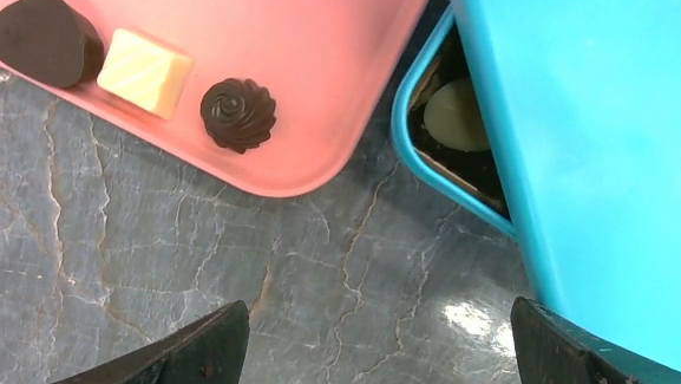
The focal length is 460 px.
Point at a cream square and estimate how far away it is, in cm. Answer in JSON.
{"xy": [145, 72], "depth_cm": 17.2}
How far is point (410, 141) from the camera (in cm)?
13.7
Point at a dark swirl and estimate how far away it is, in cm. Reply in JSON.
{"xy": [236, 114], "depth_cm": 17.3}
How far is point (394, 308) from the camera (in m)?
0.209
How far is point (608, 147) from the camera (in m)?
0.121
